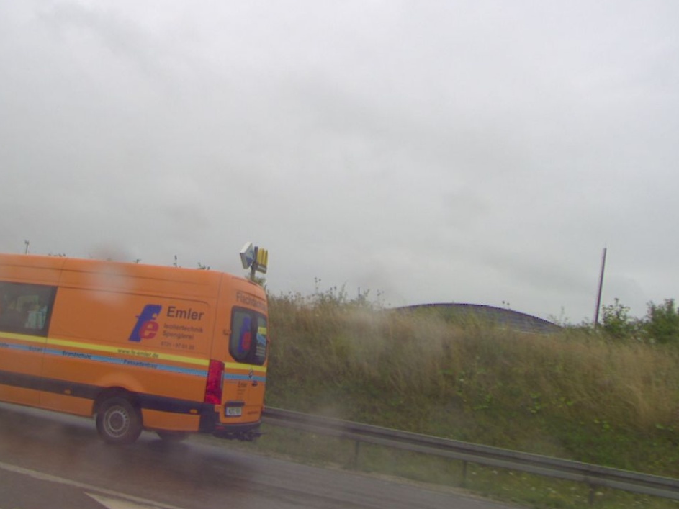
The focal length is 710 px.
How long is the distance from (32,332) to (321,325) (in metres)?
10.5

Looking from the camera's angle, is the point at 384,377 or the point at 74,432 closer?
the point at 74,432

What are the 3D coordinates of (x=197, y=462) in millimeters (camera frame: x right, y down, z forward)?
(-1889, 2675, 9143)

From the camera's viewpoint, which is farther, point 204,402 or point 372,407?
point 372,407

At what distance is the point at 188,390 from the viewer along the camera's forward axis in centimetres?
947

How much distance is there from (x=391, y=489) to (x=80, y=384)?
464 cm

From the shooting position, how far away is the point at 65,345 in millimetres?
10061

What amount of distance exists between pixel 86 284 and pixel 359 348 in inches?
369

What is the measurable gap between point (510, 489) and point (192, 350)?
6391 millimetres

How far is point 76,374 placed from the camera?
9.94 metres

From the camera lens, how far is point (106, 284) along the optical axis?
10197 millimetres

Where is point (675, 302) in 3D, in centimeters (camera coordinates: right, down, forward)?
(1397, 209, 3226)

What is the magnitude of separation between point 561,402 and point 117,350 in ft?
35.8

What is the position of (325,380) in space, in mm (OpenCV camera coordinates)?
(-372, 3042, 17716)

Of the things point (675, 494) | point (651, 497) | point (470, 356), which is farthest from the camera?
point (470, 356)

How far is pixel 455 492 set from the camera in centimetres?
1113

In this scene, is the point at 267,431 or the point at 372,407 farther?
the point at 372,407

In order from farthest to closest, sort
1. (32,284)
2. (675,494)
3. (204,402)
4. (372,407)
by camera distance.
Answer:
(372,407), (675,494), (32,284), (204,402)

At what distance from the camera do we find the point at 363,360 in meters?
18.0

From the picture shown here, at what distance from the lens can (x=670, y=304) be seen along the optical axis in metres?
28.0

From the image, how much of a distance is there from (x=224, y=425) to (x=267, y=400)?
684 millimetres

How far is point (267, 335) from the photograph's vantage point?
10.7 m

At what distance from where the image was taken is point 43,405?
9.99 meters
